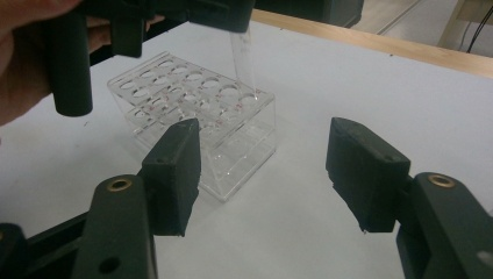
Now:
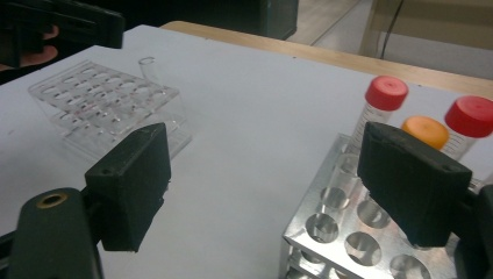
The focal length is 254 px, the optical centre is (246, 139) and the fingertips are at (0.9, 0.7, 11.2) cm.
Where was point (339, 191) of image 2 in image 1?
out of view
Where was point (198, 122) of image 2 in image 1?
[282, 130]
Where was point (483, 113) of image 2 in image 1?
out of view
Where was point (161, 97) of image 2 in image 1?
[252, 102]
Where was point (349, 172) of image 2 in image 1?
out of view
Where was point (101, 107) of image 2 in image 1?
[183, 110]
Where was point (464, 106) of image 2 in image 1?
out of view
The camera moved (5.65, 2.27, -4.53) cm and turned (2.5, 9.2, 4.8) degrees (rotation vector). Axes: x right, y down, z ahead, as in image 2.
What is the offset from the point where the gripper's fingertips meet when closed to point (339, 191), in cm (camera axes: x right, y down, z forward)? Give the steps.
In image 1: out of view, so can't triangulate
Depth by eye ≈ 16.3 cm
Right of the camera = (x − centre x) × depth / focal length = (339 − 246) × 16.3 / 254 = 6.0 cm
Down from the camera = (y − centre y) × depth / focal length = (191 − 139) × 16.3 / 254 = 3.3 cm
Offset = (right, down, depth) − fingertips = (6.0, 3.3, 16.3) − (0.9, 0.7, 11.2) = (5.1, 2.6, 5.1) cm
Between the fingers? no
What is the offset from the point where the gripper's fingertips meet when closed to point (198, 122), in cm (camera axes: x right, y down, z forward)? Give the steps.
In image 1: (282, 130)
Lens distortion: small
Without the rotation = (282, 130) rotated by (-2.5, -9.2, -4.8) degrees = (241, 140)
Parallax in x = 241 − 198 = 43 px
Pixels from centre = 241 − 246 = -5 px
Depth = (focal length × move right − pixels from centre × move ahead) / parallax = (254 × 5.65 − (-5) × (-4.53)) / 43 = (1435.1 − 22.65) / 43 = 1412.45 / 43 = 32.8 cm
Right of the camera = (x − centre x) × depth / focal length = (198 − 246) × 32.8 / 254 = -6.2 cm
Down from the camera = (y − centre y) × depth / focal length = (122 − 139) × 32.8 / 254 = -2.2 cm
Offset = (right, down, depth) − fingertips = (-6.2, -2.2, 32.8) − (0.9, 0.7, 11.2) = (-7.1, -2.9, 21.6) cm
Between the fingers? no
